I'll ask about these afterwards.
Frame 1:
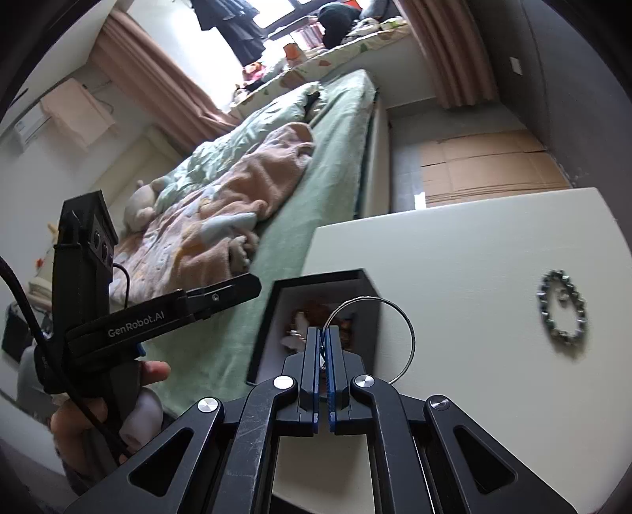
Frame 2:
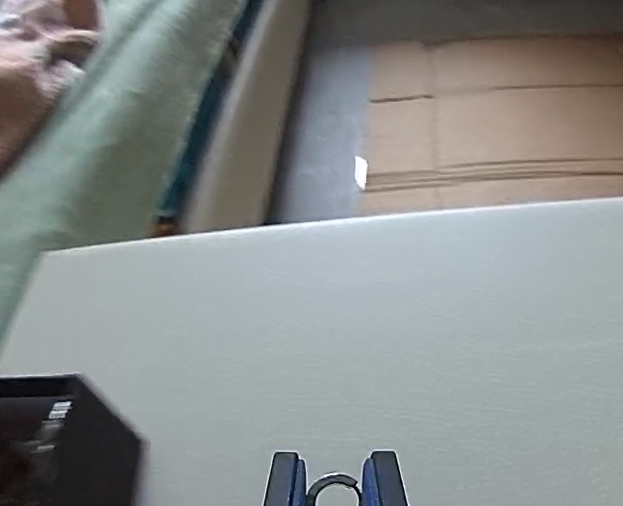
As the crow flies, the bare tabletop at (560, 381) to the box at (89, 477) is 19 cm.
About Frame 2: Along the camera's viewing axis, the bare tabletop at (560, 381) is 22 cm out.
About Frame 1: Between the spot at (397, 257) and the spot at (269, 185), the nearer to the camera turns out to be the spot at (397, 257).
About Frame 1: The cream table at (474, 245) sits 22 cm from the camera.
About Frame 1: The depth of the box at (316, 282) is 24 cm.
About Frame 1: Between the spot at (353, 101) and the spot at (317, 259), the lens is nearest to the spot at (317, 259).
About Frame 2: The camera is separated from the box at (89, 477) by 21 cm.
